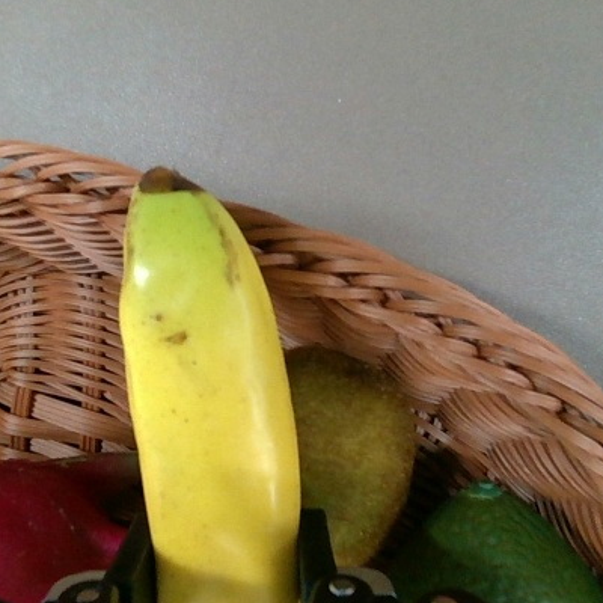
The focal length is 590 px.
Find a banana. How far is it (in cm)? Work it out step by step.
Location: (211, 413)
Edges: (135, 430), (294, 425)
Apparent span = √((294 − 135)² + (430 − 425)²) = 159 px
Actual span ≈ 3.7 cm
Depth = focal length × actual span ÷ apparent span = 590 × 3.7 ÷ 159 = 13.7 cm
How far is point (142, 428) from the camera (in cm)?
13.4
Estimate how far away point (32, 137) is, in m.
0.244
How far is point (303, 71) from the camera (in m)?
0.208
